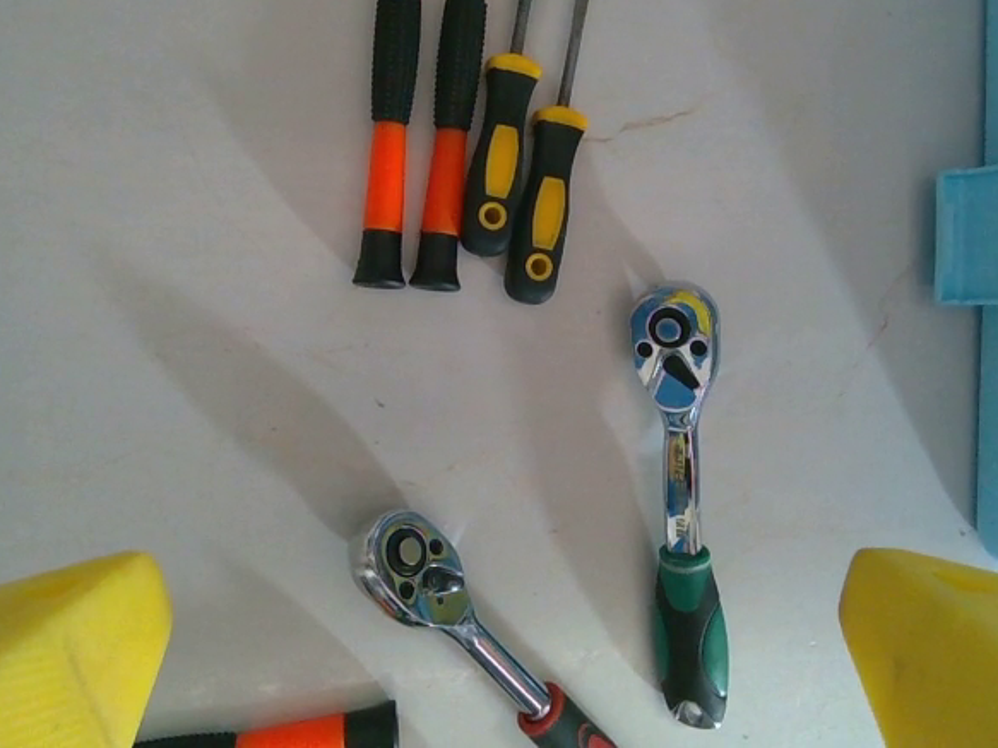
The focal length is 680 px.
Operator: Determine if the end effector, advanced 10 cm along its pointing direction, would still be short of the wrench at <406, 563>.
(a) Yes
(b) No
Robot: (b)
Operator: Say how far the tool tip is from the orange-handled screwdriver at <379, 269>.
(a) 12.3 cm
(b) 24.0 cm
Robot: (a)
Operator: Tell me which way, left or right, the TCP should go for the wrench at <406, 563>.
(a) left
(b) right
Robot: (a)
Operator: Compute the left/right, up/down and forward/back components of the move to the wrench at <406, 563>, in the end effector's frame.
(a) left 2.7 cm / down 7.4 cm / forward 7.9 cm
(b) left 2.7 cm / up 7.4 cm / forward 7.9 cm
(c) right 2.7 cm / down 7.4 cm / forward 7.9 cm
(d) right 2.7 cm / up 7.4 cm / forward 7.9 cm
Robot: (a)
